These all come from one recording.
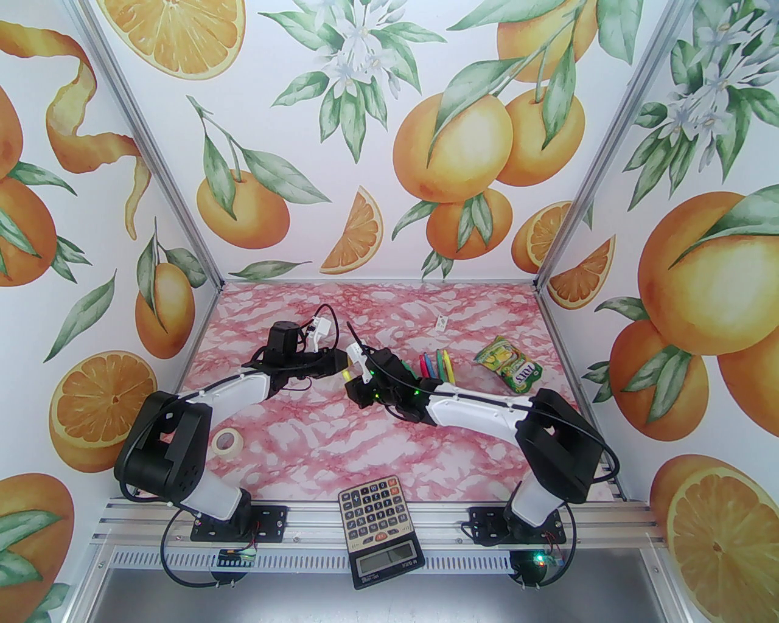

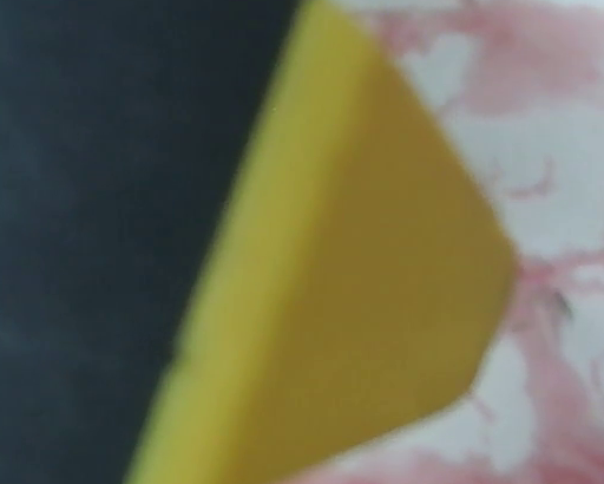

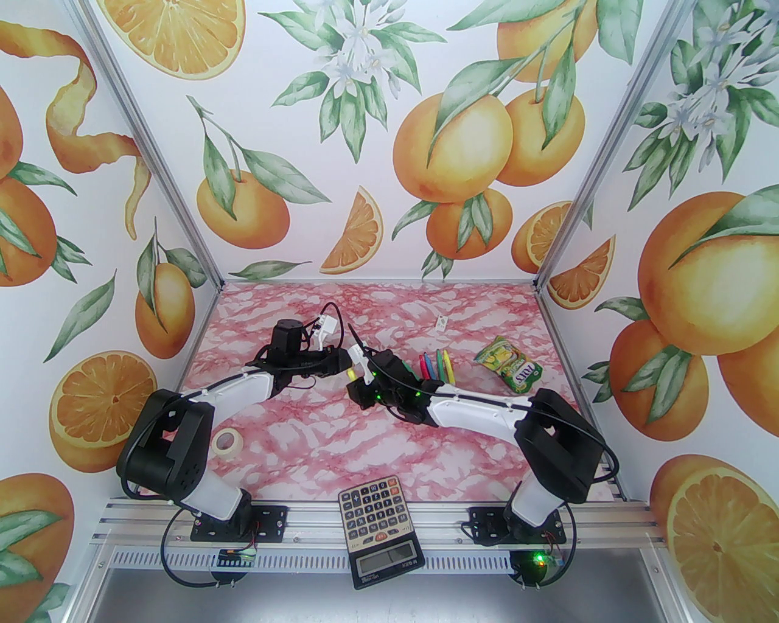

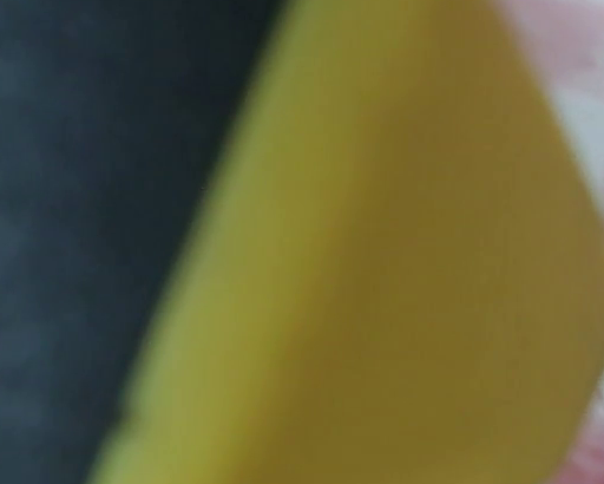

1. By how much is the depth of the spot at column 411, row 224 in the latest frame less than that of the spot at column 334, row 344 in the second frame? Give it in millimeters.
23 millimeters
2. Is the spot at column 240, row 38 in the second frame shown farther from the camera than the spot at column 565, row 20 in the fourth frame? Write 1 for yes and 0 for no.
0
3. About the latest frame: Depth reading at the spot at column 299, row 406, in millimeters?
31 millimeters
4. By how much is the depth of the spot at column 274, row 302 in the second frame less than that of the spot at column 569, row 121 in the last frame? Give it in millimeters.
184 millimeters
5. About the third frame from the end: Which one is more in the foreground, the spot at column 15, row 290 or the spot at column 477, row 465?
the spot at column 15, row 290
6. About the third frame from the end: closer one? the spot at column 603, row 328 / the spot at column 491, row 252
the spot at column 491, row 252
